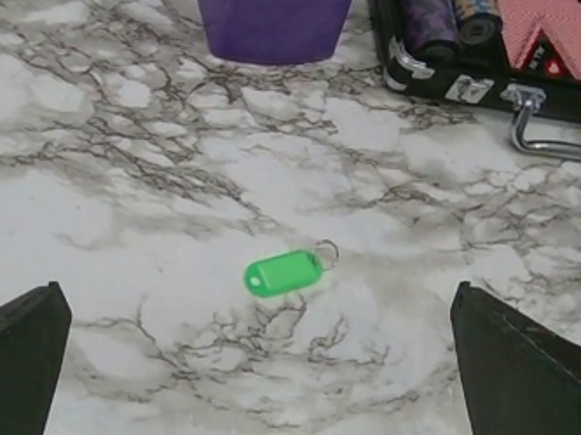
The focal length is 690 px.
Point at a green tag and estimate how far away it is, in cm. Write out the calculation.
Position in the image: (292, 271)
Edges: (244, 283), (321, 264)
Size in pixels = √((321 − 244)² + (283 − 264)²) = 79 px
Physical size ≈ 4.9 cm
Distance from the camera = focal length × physical size / size in pixels = 690 × 4.9 / 79 = 42.8 cm
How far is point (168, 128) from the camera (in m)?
0.423
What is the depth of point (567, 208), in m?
0.503
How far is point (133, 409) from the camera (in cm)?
34.1
